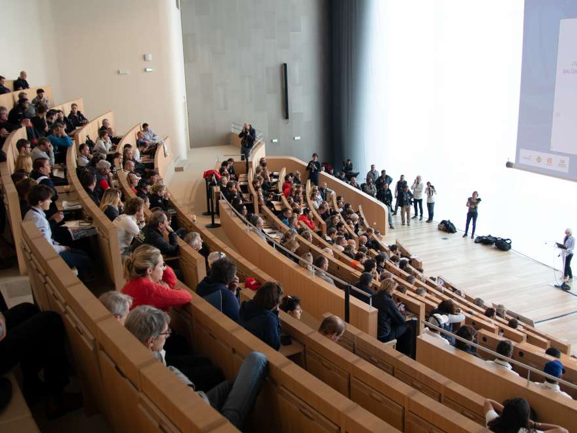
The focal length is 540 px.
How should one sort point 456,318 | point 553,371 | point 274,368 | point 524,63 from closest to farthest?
point 274,368, point 553,371, point 456,318, point 524,63

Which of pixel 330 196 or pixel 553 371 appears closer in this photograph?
pixel 553 371

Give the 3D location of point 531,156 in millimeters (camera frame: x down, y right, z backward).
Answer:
(-1041, 4190, -9125)

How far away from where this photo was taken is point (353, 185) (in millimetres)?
14969

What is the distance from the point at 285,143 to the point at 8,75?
31.9 ft

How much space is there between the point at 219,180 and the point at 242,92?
874cm

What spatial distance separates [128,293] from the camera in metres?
3.11

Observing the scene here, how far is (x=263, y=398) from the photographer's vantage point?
8.13 feet

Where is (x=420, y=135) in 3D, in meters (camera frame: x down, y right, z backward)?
(-2.42, 3.97, -16.01)

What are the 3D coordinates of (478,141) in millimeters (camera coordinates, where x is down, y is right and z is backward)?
(-1926, 4898, -13681)

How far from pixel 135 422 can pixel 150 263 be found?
1233 mm

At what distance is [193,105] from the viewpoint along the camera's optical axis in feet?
55.8

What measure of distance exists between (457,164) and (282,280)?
9696 mm

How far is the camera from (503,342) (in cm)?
439

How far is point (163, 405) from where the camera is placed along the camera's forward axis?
5.91 ft

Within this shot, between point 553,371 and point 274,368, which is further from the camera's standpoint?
point 553,371

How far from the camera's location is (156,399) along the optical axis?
1841 millimetres

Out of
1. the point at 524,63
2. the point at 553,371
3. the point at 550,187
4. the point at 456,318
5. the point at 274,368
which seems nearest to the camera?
the point at 274,368

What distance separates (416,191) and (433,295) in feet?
24.6

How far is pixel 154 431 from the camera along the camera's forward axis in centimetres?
189

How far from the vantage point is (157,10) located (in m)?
13.4

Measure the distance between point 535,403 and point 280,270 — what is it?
3.26m

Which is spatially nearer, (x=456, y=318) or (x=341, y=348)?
(x=341, y=348)
